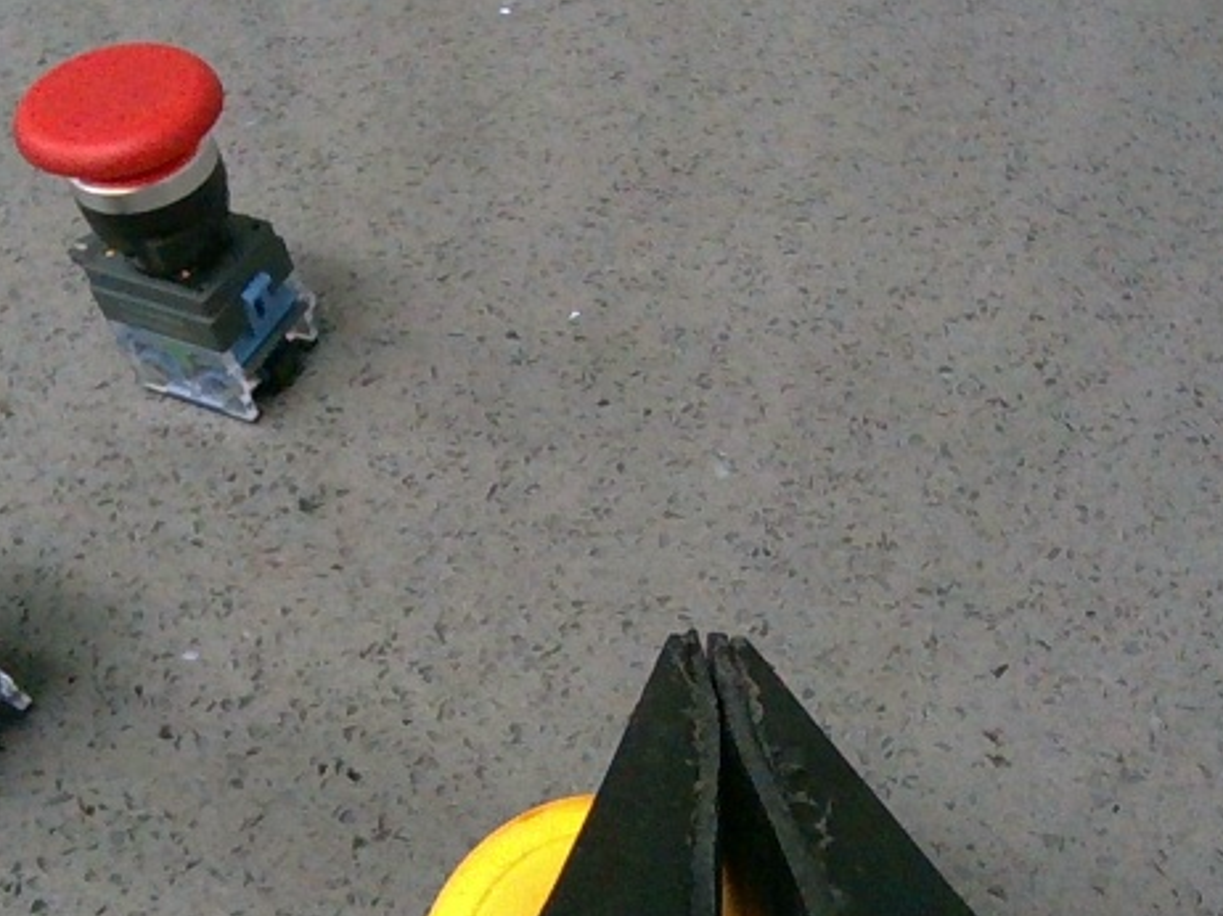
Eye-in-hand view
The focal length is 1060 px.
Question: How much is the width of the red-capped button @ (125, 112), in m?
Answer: 0.037 m.

